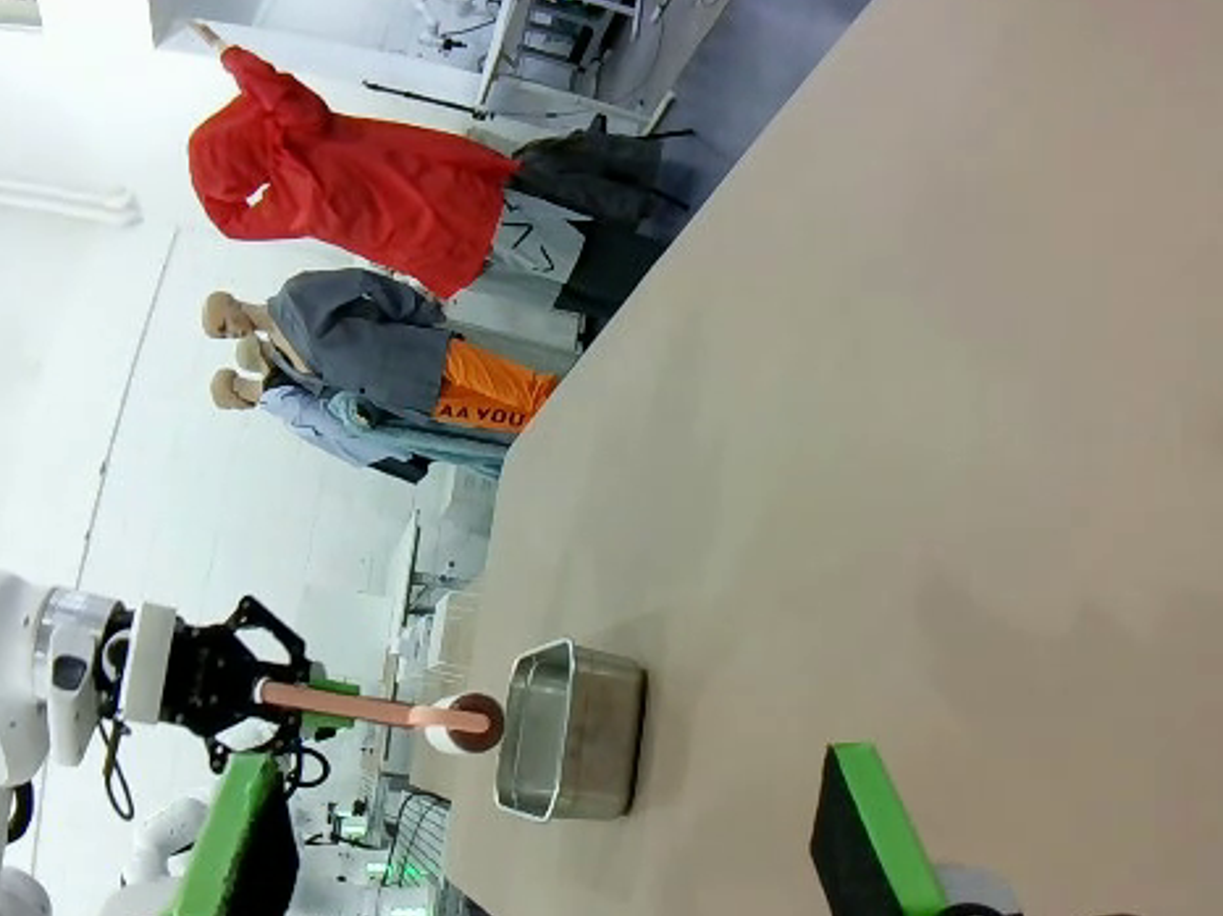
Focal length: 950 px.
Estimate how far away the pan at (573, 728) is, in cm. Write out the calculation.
Real size ≈ 11.6 cm
Edge pixels: (561, 820), (583, 646)
Apparent size = √((583 − 561)² + (820 − 646)²) = 175 px
Distance from the camera = focal length × real size ÷ apparent size = 950 × 11.6 ÷ 175 = 63.0 cm
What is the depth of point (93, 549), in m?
4.243
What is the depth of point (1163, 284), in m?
0.258
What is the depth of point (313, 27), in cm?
380.6
